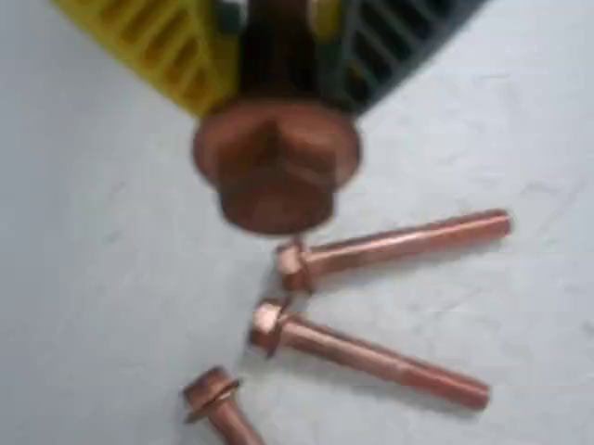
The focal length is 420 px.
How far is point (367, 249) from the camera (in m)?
0.25
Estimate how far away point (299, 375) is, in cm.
27.5
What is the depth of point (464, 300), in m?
0.27
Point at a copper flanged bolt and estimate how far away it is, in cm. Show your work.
Location: (302, 264)
Endpoints: (278, 269), (506, 235)
Span in pixels = sqrt((506 - 278)**2 + (269 - 235)**2) = 231 px
Actual span ~ 13.8 cm
Depth = focal length * actual span / span in pixels = 420 * 13.8 / 231 = 25.1 cm
